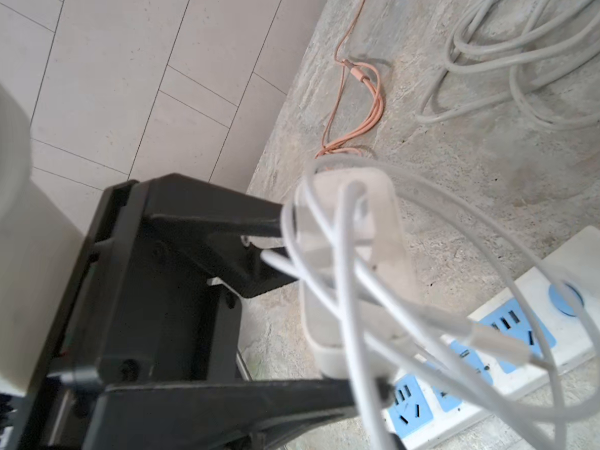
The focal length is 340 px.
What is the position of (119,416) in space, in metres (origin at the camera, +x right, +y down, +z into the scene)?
(-0.045, 0.045, 0.084)

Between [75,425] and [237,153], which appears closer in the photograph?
[75,425]

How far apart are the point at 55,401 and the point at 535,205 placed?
280 millimetres

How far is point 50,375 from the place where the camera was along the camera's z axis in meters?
0.098

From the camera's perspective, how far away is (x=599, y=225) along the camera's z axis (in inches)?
7.91

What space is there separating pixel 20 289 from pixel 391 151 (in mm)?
327

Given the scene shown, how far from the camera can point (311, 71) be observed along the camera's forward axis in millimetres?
546

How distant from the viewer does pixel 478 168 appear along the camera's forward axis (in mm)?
277

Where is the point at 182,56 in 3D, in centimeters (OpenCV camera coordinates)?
(-18.2, -24.1, 57.0)

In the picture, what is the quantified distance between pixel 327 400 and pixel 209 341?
7.3 cm

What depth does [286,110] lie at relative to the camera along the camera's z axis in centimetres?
57.5

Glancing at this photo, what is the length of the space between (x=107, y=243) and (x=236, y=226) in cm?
4.4

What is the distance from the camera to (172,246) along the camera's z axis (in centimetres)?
13.5

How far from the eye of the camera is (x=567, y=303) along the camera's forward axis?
176mm

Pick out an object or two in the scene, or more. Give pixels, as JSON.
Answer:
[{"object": "plug", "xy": [352, 258]}, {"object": "blue-socket power strip", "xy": [508, 332]}]

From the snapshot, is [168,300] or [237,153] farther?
[237,153]

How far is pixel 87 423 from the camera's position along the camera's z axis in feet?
0.329

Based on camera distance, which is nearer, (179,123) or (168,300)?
(168,300)
